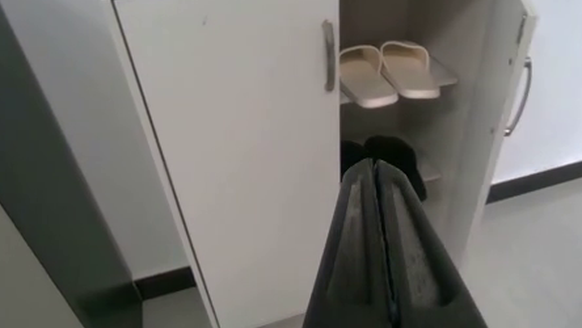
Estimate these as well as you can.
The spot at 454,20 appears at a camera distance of 59 cm.
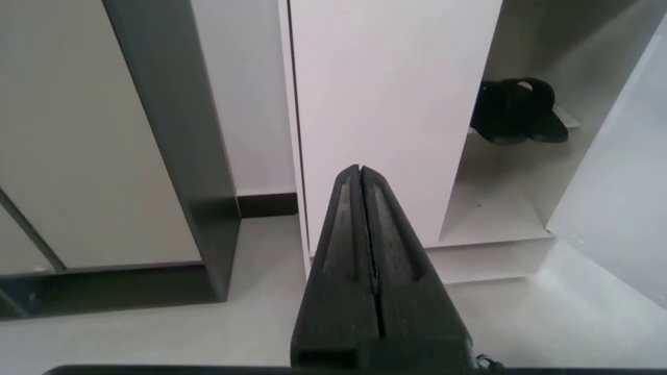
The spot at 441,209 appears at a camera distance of 51 cm.
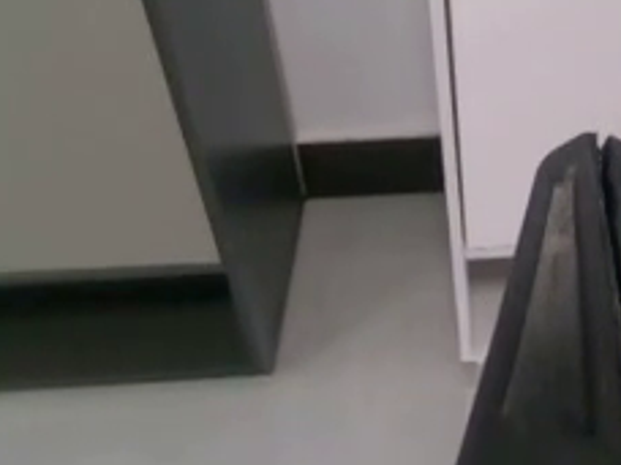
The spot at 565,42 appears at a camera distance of 50 cm.
